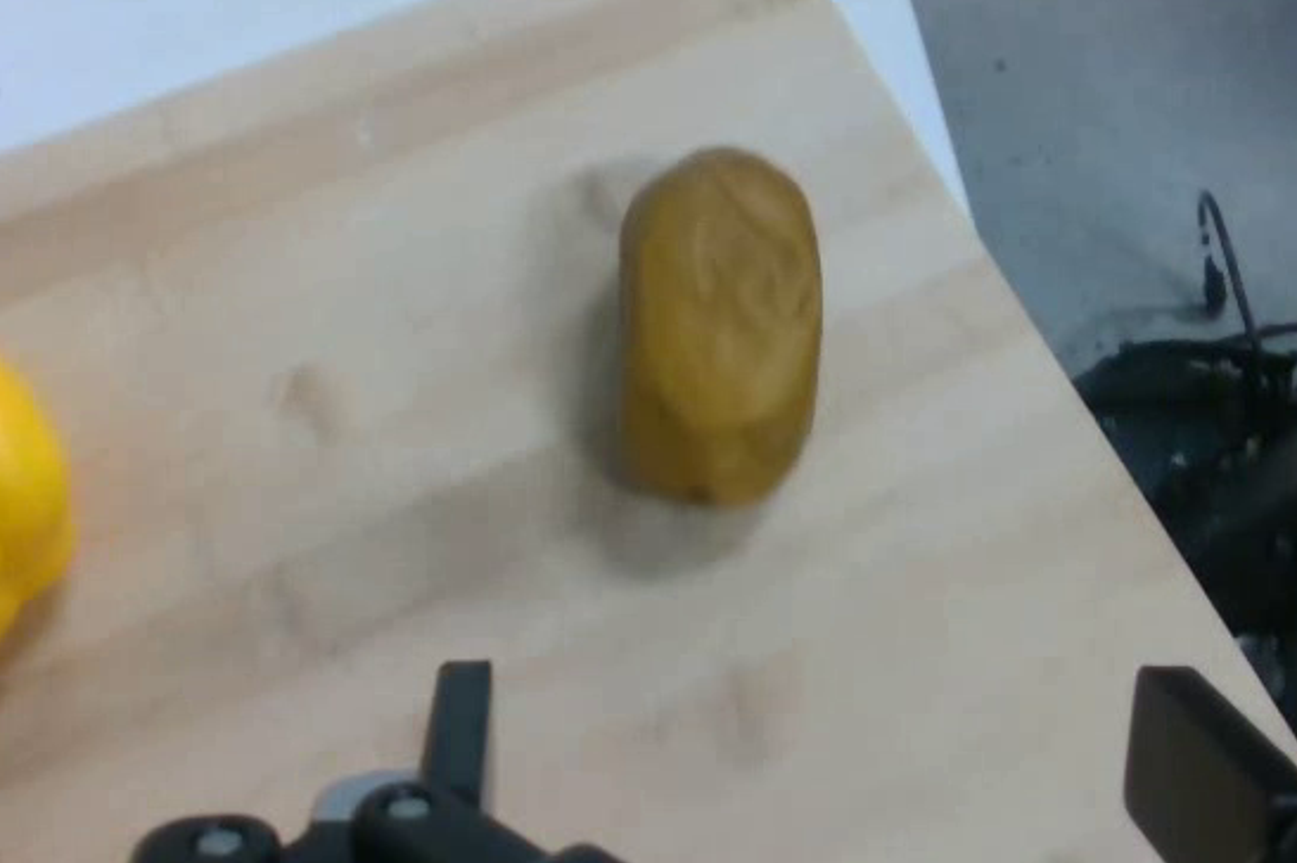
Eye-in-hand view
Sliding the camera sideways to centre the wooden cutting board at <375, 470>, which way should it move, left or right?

left

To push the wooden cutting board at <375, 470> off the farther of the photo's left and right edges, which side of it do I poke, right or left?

left

